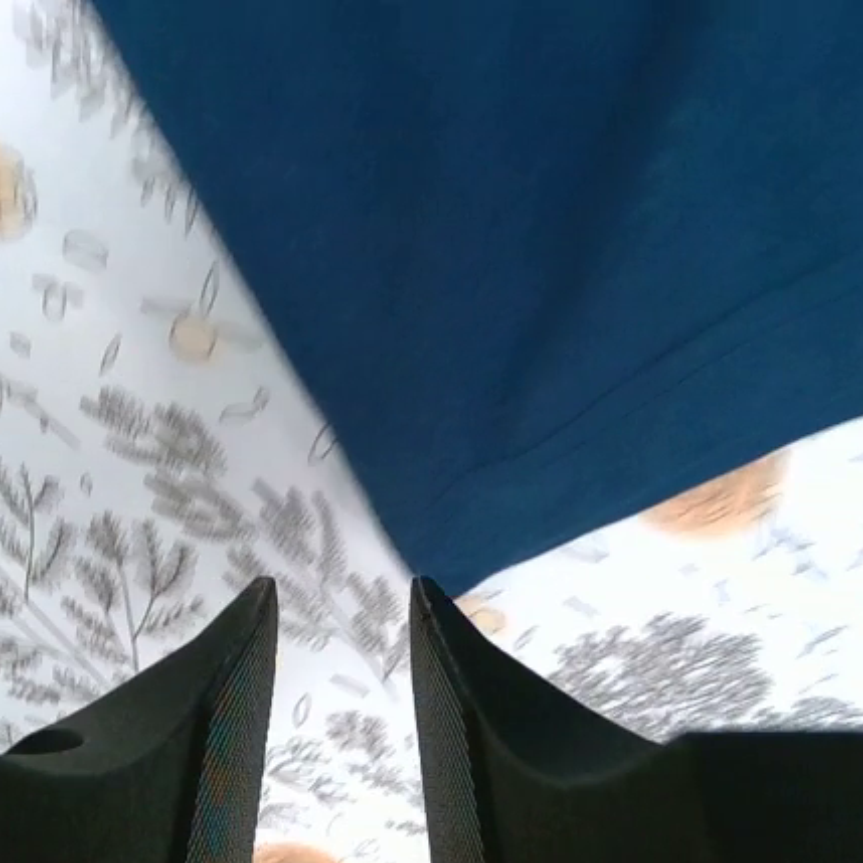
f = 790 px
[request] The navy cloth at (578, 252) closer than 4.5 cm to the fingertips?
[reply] Nope
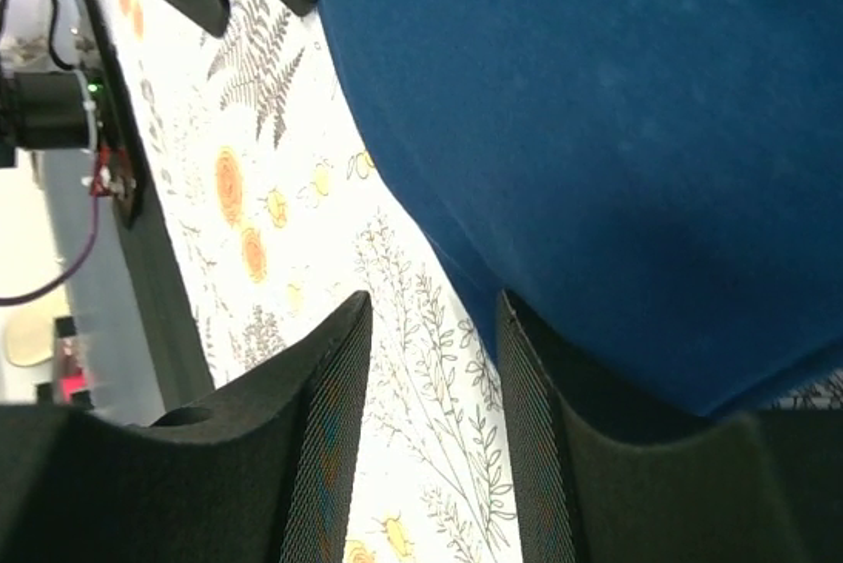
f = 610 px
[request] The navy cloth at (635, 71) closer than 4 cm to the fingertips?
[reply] Nope
